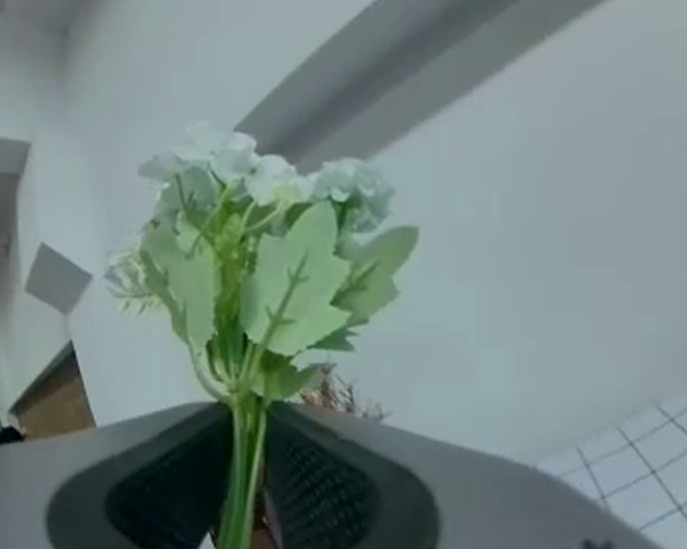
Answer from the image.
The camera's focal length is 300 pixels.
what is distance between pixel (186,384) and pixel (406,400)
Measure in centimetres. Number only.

66.9

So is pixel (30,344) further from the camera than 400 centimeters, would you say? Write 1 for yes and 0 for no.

0

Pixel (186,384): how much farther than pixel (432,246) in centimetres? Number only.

29.5

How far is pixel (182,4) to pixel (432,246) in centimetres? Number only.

86.8

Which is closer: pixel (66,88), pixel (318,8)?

pixel (318,8)

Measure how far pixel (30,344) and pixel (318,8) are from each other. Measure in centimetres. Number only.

282.0

